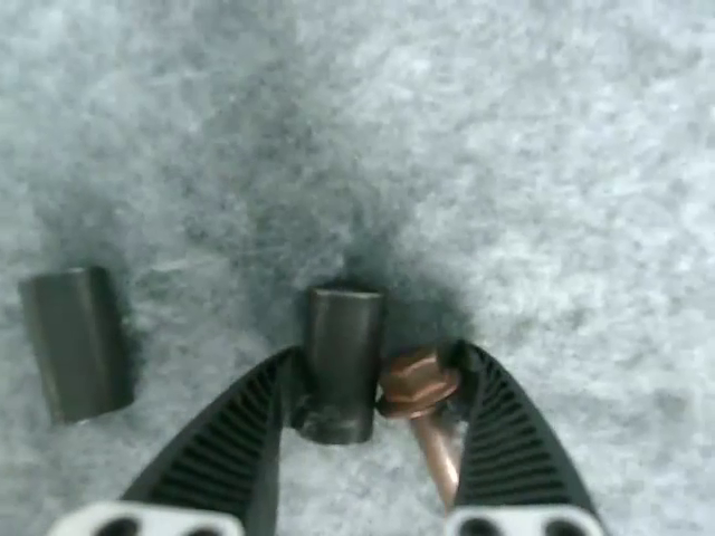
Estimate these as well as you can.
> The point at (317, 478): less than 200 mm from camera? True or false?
true
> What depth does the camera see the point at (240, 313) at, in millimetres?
That's 119 mm.
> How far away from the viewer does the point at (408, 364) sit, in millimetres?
107 mm or so.
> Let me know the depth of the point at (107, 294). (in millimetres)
116 mm.
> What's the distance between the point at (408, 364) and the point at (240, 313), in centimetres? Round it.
The distance is about 4 cm.
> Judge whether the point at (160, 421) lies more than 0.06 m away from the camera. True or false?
true
